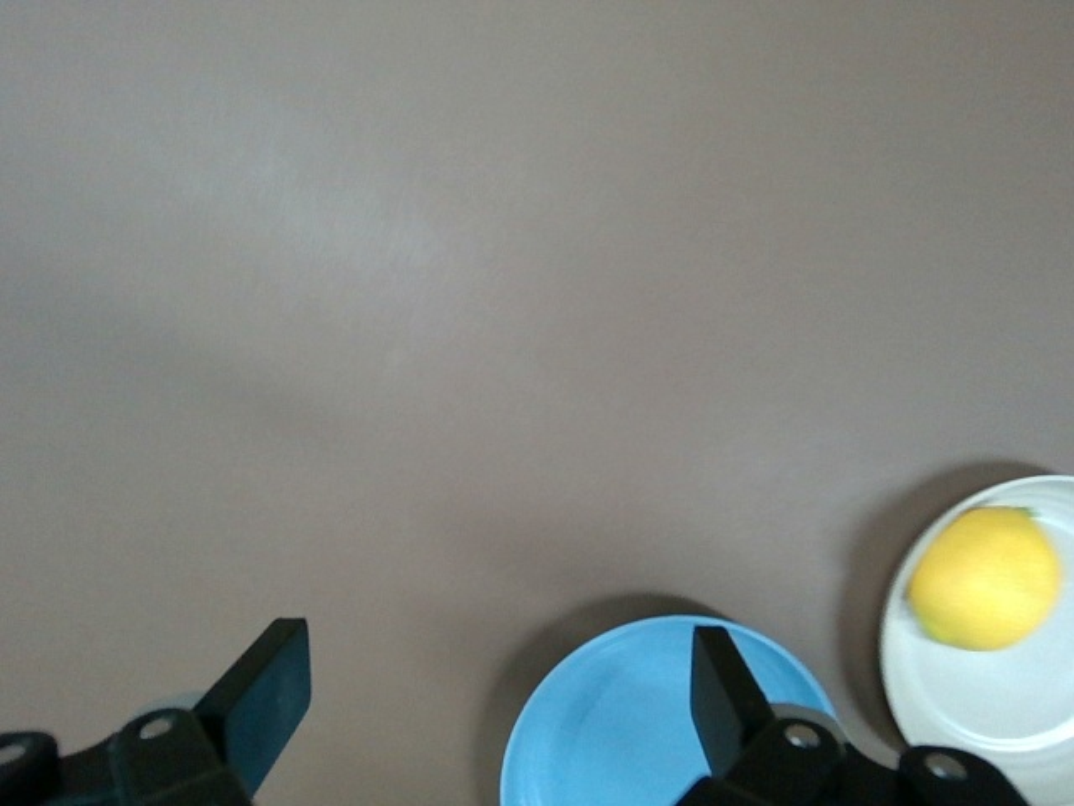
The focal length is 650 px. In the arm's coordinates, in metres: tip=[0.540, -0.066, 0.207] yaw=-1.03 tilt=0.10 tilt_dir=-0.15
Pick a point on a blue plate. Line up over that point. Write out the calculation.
Blue plate: at (601, 737)
Where the gripper would land: (502, 513)
Error right in the picture ≈ 0.055 m
Error up in the picture ≈ -0.133 m
Picture right, in the arm's axes = (cos(yaw), sin(yaw)) = (cos(-1.03), sin(-1.03)) = (0.515, -0.857)
Picture up, in the arm's axes = (-sin(yaw), cos(yaw)) = (0.857, 0.515)
Move = error right * picture right + error up * picture up = 0.055 * (0.515, -0.857) + (-0.133) * (0.857, 0.515) = (-0.086, -0.116) m
New position = tip + move = (0.540, -0.066) + (-0.086, -0.116) = (0.454, -0.182) m
Length of the move = sqrt((-0.086)^2 + (-0.116)^2) = 0.144 m
Lined up already (within 0.02 m)? 0.144 >= 0.02, so no
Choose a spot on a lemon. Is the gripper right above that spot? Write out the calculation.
Lemon: at (985, 583)
Where the gripper would land: (502, 513)
Error right in the picture ≈ 0.251 m
Error up in the picture ≈ -0.034 m
Picture right, in the arm's axes = (cos(yaw), sin(yaw)) = (cos(-1.03), sin(-1.03)) = (0.515, -0.857)
Picture up, in the arm's axes = (-sin(yaw), cos(yaw)) = (0.857, 0.515)
Move = error right * picture right + error up * picture up = 0.251 * (0.515, -0.857) + (-0.034) * (0.857, 0.515) = (0.100, -0.233) m
New position = tip + move = (0.540, -0.066) + (0.100, -0.233) = (0.640, -0.299) m
Length of the move = sqrt(0.100^2 + (-0.233)^2) = 0.254 m
Lined up (within 0.02 m)? 0.254 >= 0.02, so no
